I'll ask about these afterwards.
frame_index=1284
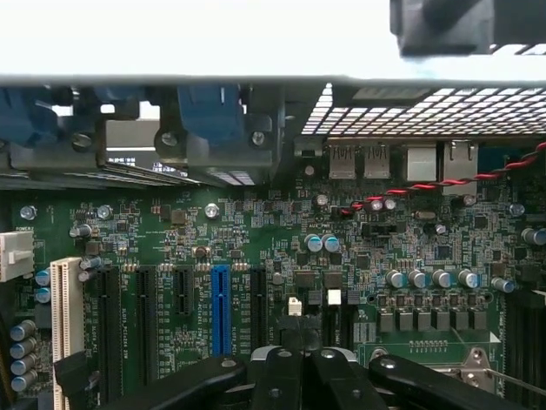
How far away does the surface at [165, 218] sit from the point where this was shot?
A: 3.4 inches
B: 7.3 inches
B
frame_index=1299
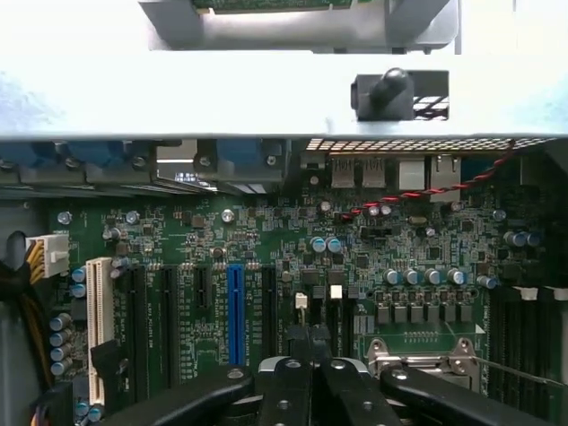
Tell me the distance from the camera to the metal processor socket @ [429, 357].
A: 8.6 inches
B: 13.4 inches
A
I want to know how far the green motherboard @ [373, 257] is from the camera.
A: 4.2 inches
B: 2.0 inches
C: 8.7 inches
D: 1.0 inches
C
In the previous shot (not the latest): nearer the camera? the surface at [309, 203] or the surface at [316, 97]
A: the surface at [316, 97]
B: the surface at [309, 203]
A
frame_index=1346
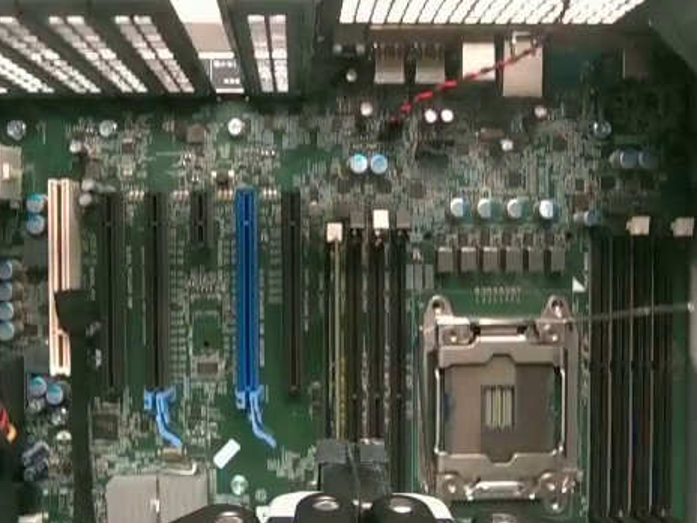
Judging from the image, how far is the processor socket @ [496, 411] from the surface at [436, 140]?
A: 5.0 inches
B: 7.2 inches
A
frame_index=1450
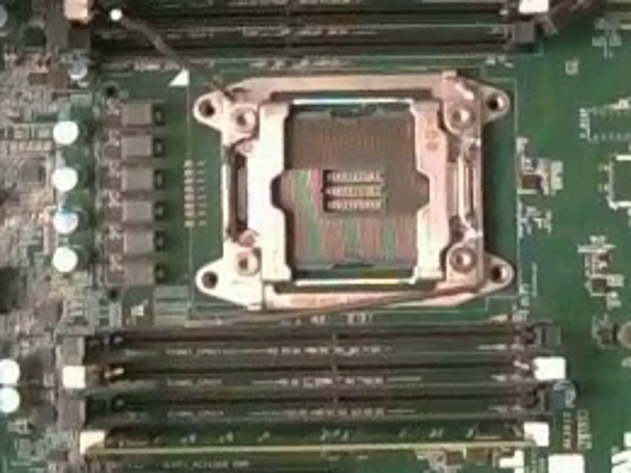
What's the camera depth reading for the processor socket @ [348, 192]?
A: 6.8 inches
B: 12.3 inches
B
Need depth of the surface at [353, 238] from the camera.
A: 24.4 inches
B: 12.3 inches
B
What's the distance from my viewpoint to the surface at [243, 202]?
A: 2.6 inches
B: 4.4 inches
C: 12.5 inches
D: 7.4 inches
C
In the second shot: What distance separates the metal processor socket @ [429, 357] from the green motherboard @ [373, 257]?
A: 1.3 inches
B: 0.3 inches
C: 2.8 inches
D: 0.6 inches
C
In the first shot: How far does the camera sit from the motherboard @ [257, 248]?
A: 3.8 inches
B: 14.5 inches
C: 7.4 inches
C
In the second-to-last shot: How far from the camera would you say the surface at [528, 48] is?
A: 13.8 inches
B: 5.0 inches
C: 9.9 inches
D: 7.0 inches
C
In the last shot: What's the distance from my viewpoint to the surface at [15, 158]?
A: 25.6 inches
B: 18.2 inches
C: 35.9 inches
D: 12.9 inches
D
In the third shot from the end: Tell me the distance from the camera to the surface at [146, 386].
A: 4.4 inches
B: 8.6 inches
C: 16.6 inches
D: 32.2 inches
B
